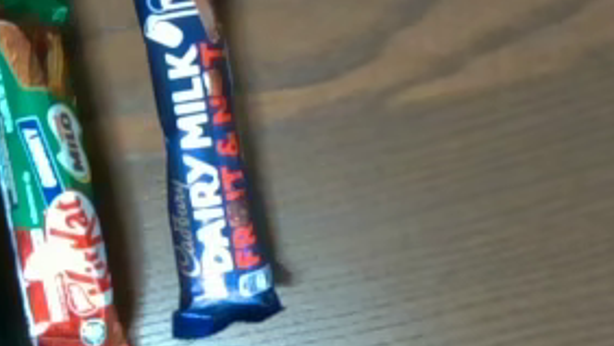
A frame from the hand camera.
[request] camera to the surface at column 199, row 203 distance pls
[m] Tell me briefly.
[reply] It's roughly 0.229 m from the lens.
[request] What depth does the camera see the surface at column 606, row 127 at? [m] Tell me briefly.
[reply] Maybe 0.242 m.
[request] i need the depth for the surface at column 268, row 142
[m] Tell me briefly.
[reply] 0.249 m, roughly.
[request] From the camera, how far is the surface at column 608, row 297? [m] Tell me briefly.
[reply] 0.248 m from the camera.
[request] depth from camera for the surface at column 565, row 286
[m] Tell me briefly.
[reply] The depth is 0.249 m.
[request] I'm checking: the surface at column 475, row 3 further than 0.4 m from the camera? Write 1 for yes and 0 for no.
[reply] 0
